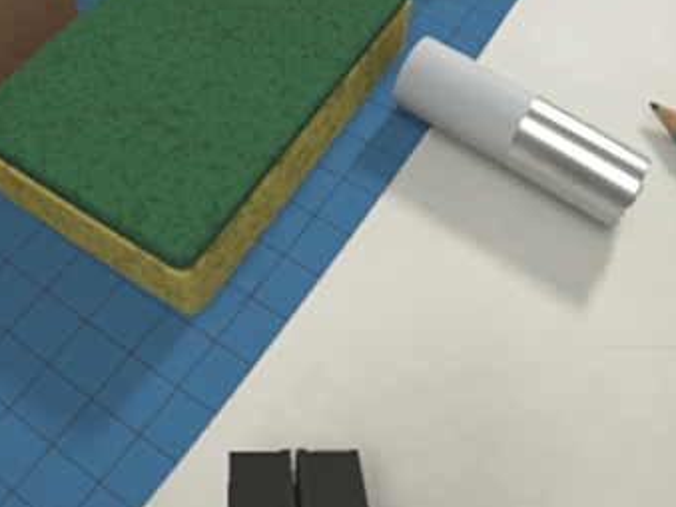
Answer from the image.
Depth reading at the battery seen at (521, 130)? About 7.4 in from the camera.
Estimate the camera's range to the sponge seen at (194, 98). I'd say 6.8 in.
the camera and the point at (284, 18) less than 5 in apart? No
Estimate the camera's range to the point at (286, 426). 6.5 in, roughly.
